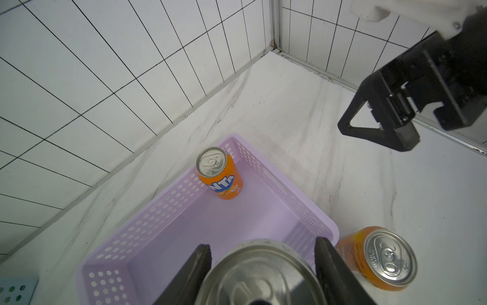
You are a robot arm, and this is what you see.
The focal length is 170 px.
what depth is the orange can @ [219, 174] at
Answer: about 27.0 cm
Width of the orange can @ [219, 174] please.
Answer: about 6.0 cm
